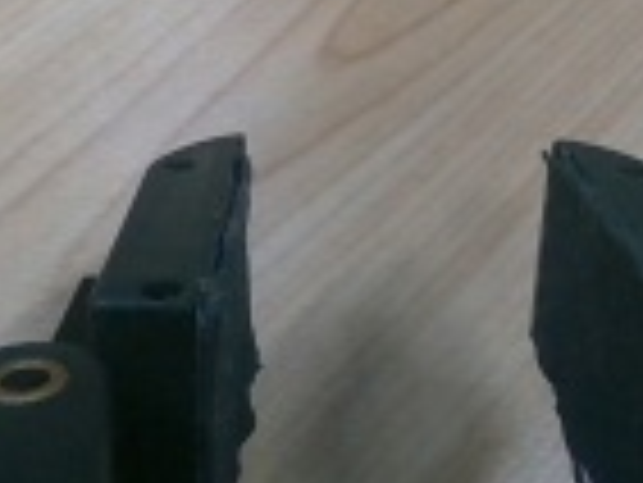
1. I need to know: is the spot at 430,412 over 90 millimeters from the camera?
yep
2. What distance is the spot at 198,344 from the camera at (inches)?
2.9 inches
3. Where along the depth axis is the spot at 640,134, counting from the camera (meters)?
0.140 meters
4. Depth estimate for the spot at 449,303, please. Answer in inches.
4.9 inches
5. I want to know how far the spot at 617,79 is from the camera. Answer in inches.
5.7 inches
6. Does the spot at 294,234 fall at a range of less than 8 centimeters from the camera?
nope
